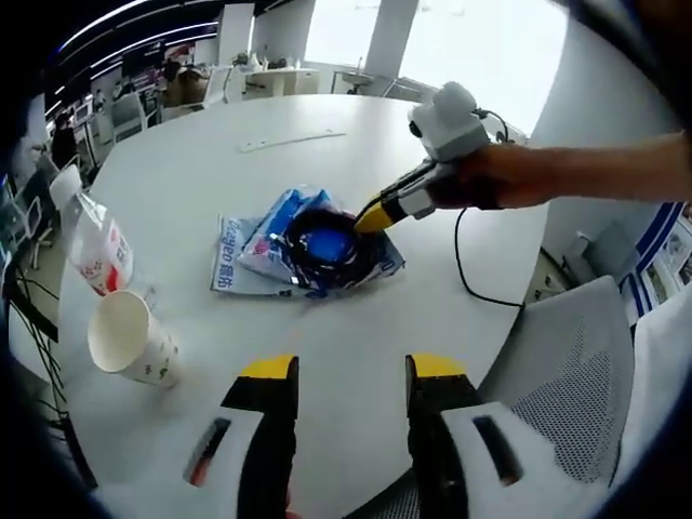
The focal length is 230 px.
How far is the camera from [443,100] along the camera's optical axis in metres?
0.161

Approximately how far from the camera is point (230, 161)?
1.242ft

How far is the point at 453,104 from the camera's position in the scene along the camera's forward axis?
16.0 centimetres

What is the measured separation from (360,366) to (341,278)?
87mm

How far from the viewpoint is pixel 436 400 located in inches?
2.51

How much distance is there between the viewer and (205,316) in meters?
0.188

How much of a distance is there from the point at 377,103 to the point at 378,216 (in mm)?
1110

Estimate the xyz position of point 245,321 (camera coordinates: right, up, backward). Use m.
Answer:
(-0.103, -0.062, -0.196)

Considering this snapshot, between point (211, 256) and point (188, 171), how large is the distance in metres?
0.255

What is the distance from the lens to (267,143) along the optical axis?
0.450m

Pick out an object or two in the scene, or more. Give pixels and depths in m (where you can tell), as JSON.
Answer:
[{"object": "pale ruler strip", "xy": [292, 138], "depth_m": 0.481}, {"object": "grey mesh chair", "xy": [573, 378]}, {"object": "paper cup", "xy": [130, 341]}, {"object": "plastic water bottle", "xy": [97, 243]}, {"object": "round white table", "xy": [216, 162], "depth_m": 0.372}]

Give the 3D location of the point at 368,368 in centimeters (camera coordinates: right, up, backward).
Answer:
(1.4, -10.1, -19.1)

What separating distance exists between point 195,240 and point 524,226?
664mm

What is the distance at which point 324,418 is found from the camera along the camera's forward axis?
0.504ft

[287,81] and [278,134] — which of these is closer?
[278,134]

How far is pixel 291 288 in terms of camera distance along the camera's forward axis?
0.218 metres

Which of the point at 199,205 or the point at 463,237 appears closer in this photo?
the point at 199,205

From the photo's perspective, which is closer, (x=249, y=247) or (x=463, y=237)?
(x=249, y=247)
